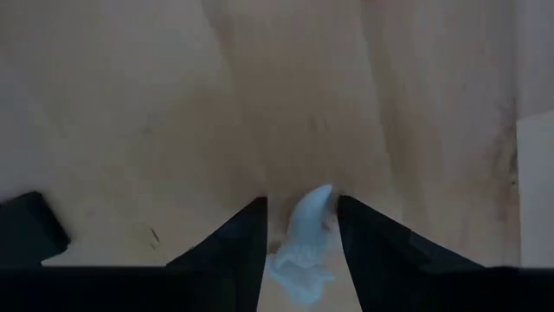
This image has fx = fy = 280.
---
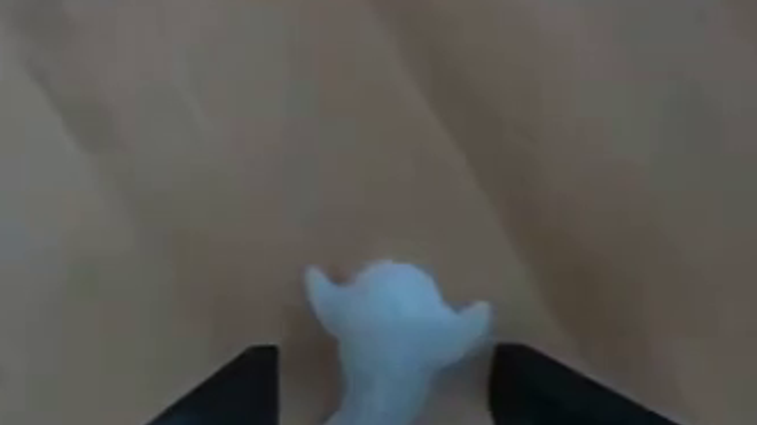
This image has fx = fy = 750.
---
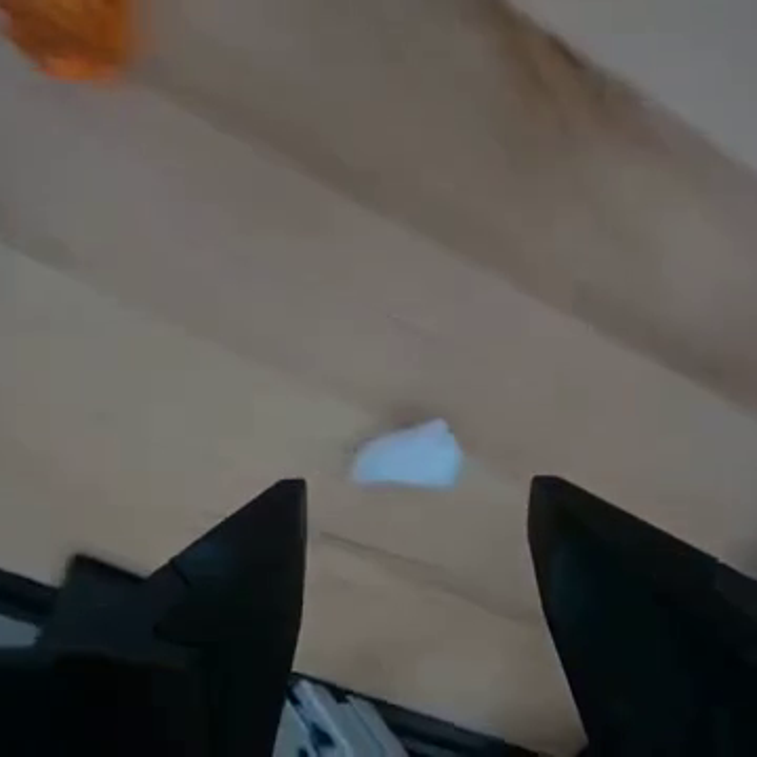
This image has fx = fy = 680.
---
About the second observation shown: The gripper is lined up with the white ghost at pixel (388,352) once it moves 0.2cm to the left and 0.6cm up.
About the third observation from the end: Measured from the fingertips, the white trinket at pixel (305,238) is 1.2cm away.
